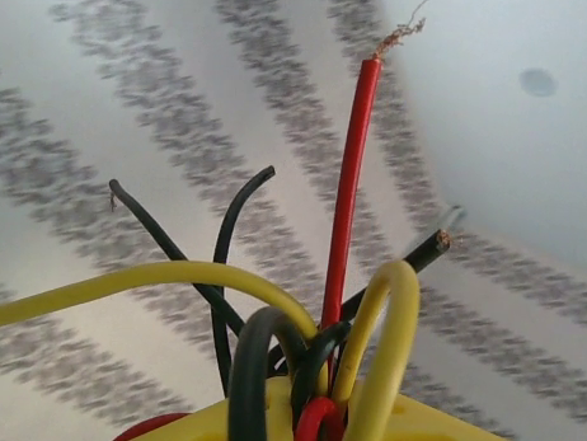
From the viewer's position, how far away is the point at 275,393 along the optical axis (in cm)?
8.7

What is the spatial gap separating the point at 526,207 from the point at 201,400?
2.067 metres

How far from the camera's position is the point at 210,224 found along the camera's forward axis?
609mm

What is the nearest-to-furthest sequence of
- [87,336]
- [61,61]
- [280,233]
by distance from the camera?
1. [61,61]
2. [87,336]
3. [280,233]

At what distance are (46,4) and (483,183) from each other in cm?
219.7

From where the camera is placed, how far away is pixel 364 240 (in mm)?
829

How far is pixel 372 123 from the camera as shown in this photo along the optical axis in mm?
739

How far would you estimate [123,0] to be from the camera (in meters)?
0.453

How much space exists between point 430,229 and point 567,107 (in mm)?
1270

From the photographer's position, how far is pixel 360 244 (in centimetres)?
82.6

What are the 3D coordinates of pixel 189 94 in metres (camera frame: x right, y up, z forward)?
(-0.108, 0.131, 0.530)

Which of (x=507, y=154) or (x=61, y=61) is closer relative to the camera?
(x=61, y=61)

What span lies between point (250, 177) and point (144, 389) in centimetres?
30.1

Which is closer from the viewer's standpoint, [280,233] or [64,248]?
[64,248]

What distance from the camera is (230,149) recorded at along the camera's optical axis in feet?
1.934

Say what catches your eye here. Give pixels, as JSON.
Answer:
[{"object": "cables", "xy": [347, 197]}]

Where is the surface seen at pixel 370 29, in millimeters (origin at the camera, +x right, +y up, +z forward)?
(103, 255, 665)

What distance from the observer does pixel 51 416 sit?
0.560 m
